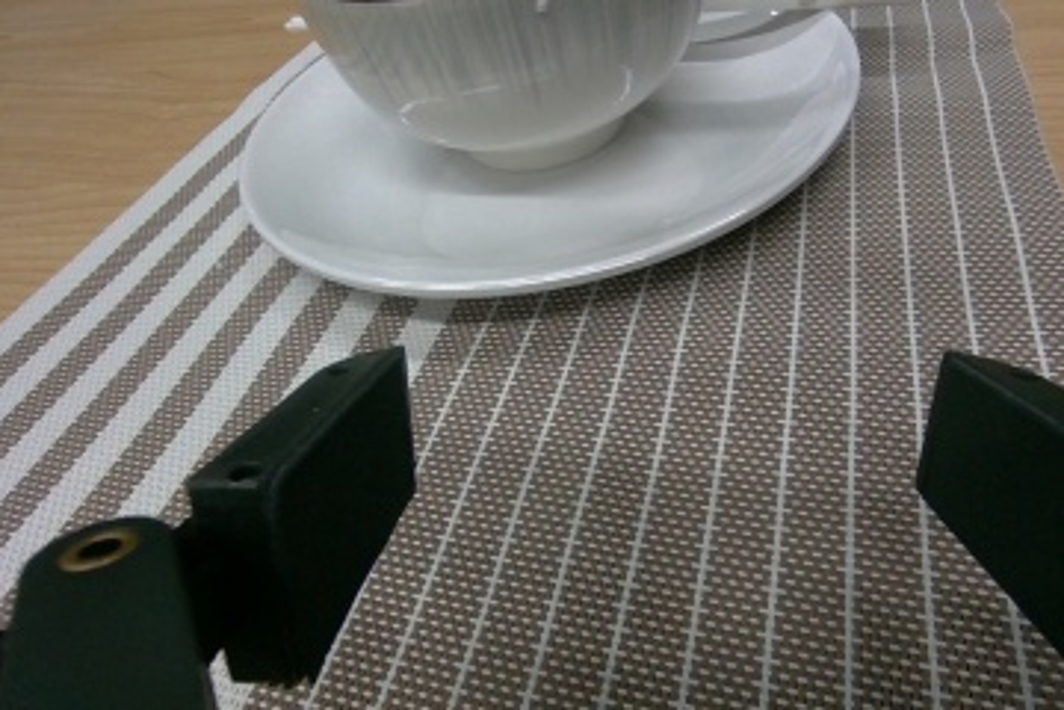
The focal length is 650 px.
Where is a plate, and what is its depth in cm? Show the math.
Pixel: (379, 208)
Opposite edges: (240, 195), (837, 137)
Apparent span = sqrt((837 - 240)^2 + (195 - 137)^2) = 600 px
True span ≈ 17.3 cm
Distance = focal length * true span / apparent span = 650 * 17.3 / 600 = 18.7 cm
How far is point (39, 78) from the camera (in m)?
0.34
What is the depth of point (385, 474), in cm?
8.6
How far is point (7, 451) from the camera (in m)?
0.17
